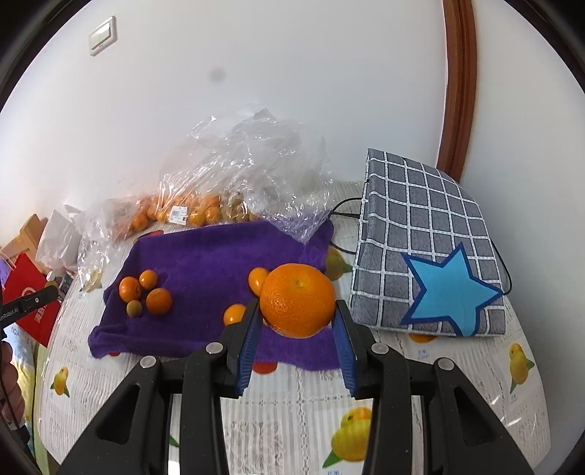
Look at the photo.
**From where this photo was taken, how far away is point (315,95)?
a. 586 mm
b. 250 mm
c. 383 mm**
c

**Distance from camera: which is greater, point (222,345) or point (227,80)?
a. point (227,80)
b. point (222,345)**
a

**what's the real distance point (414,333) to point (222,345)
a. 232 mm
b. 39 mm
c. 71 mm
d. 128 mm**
a

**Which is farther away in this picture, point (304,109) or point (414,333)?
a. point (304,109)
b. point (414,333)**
a

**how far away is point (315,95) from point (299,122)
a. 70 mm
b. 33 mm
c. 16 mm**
a

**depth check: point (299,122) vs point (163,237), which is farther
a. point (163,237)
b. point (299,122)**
b

